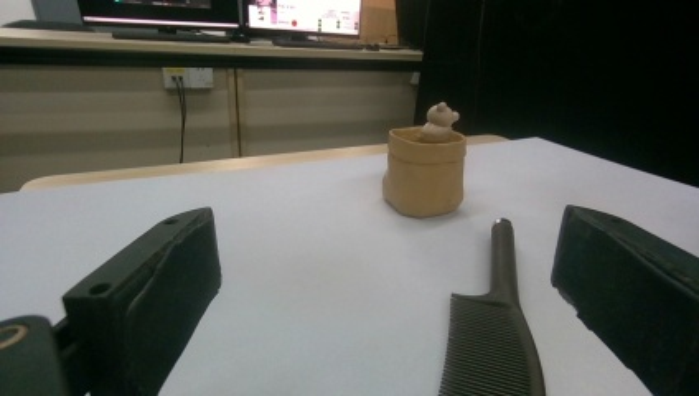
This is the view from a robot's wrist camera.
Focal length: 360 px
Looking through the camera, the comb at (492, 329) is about 21.8 centimetres away.
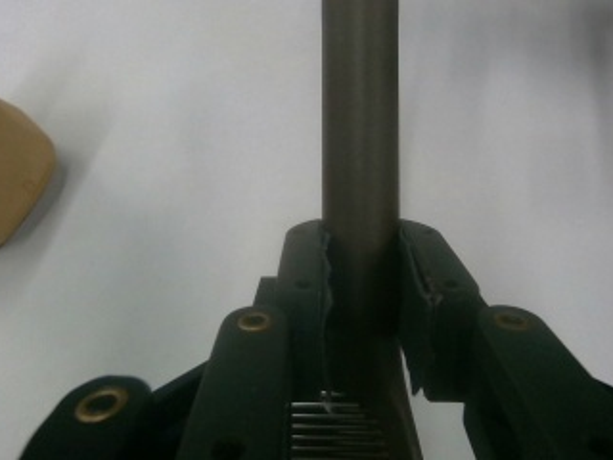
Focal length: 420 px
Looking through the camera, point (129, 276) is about 20.3 centimetres away.
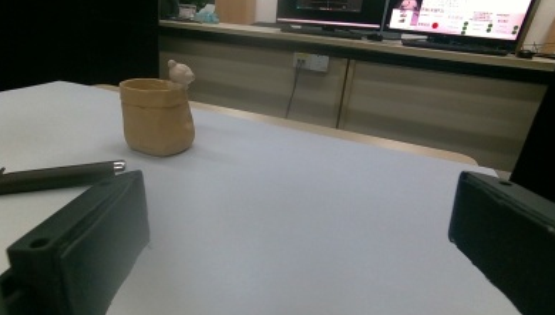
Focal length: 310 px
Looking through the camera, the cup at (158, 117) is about 34.4 centimetres away.
